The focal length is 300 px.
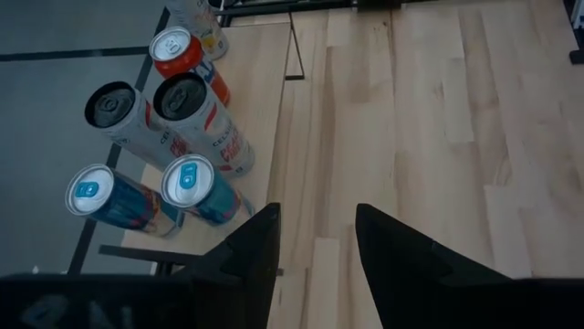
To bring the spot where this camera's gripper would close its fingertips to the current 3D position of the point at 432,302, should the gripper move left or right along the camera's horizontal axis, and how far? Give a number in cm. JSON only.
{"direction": "right", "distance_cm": 1.8}

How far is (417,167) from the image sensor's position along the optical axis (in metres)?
0.517

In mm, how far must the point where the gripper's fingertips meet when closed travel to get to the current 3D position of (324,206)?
415

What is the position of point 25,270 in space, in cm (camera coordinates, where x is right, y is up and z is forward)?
(-139.9, -53.9, 152.2)

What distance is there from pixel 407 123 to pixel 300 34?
33.1 centimetres

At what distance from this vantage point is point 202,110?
0.273 meters

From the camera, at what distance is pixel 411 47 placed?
2.026 feet

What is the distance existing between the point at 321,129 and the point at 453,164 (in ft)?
0.795

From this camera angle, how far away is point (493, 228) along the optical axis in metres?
0.459

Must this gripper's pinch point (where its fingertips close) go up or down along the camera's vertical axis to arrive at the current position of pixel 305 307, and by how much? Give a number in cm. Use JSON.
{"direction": "down", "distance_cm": 20.1}

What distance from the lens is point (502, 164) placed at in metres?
0.494

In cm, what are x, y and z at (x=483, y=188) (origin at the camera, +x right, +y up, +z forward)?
(31.2, -3.5, 48.3)

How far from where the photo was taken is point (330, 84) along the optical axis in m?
0.617

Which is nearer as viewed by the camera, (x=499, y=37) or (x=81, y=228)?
(x=499, y=37)

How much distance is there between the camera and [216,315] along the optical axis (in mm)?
42

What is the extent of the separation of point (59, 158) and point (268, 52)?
1.914 metres

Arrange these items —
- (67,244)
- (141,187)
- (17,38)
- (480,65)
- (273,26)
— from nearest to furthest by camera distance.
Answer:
(141,187) < (273,26) < (480,65) < (67,244) < (17,38)

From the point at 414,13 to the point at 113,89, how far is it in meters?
0.633

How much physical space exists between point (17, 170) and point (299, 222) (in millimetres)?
2153

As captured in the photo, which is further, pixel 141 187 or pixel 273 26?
pixel 273 26

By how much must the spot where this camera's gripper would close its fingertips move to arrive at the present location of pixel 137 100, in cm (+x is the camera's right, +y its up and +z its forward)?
(-16.4, 8.4, 17.9)

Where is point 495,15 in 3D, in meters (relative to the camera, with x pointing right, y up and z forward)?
(0.421, 0.317, 0.612)

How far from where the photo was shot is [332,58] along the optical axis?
643mm

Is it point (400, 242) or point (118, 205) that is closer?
point (400, 242)

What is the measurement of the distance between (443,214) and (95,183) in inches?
18.95

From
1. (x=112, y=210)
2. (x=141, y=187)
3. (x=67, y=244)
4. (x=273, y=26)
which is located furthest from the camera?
(x=67, y=244)

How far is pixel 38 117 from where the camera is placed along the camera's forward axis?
77.62 inches
